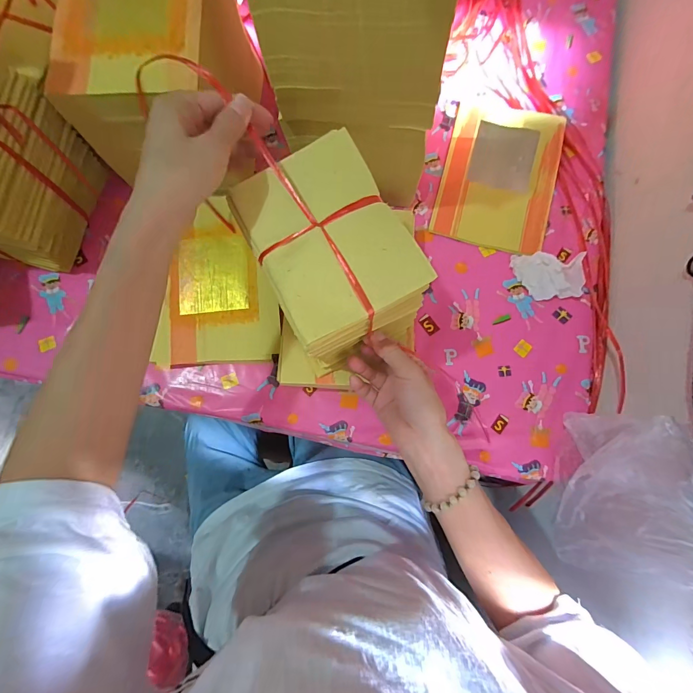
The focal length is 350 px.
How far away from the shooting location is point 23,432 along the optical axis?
0.233m

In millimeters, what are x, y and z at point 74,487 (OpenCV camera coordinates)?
(-185, 96, 238)

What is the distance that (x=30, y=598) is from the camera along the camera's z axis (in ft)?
0.636

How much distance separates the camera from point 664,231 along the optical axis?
41.0 centimetres

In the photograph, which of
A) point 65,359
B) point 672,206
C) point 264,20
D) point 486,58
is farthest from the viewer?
point 486,58

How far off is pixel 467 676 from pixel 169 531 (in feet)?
3.853

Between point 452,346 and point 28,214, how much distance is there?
1.742 feet

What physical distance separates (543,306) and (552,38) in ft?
1.481

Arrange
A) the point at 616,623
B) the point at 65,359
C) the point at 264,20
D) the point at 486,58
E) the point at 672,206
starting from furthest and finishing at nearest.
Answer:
the point at 486,58 → the point at 672,206 → the point at 616,623 → the point at 264,20 → the point at 65,359

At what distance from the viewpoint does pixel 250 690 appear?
7.72 inches

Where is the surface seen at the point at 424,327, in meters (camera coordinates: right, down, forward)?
(0.106, -0.026, 0.476)

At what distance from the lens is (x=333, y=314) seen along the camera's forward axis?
27.9 centimetres

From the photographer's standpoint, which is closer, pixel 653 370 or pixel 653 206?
pixel 653 370

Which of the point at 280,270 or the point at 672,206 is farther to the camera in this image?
the point at 672,206

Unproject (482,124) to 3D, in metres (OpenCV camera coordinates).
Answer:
(0.209, -0.340, 0.535)

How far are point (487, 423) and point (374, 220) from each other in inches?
12.00

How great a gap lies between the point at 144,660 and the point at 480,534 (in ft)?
0.969

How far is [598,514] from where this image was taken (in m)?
0.380

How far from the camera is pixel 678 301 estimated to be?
37.3 cm

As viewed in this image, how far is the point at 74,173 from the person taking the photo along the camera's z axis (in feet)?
1.439

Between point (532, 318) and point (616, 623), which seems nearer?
point (616, 623)

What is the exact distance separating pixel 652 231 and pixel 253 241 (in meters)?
0.477

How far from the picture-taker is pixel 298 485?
1.894ft
